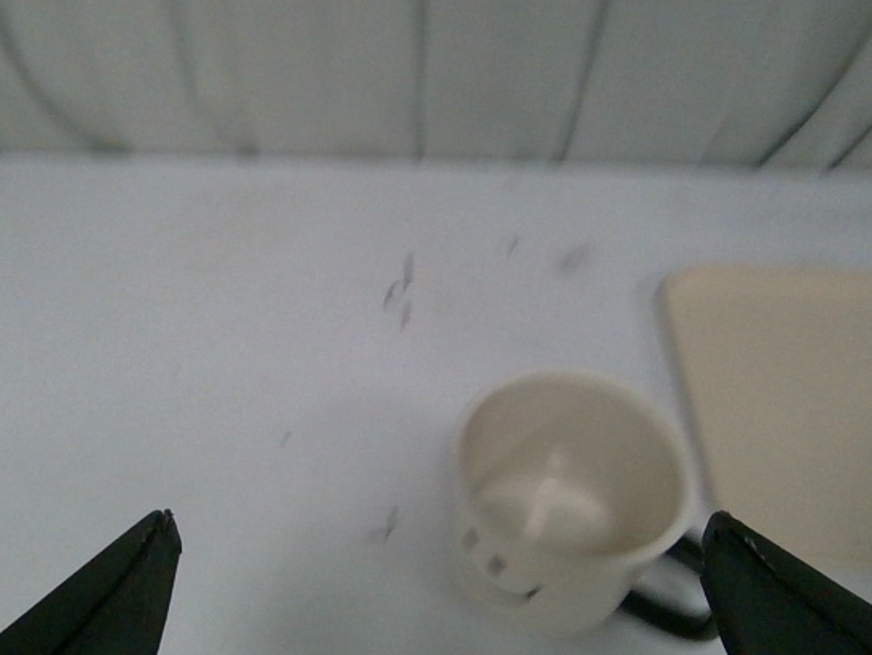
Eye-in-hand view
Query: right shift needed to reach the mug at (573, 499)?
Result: Yep
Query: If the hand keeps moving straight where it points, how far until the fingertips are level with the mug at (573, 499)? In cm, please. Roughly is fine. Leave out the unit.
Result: 18
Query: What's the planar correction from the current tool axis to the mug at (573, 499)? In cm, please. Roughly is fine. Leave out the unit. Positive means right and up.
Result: [10, -15]
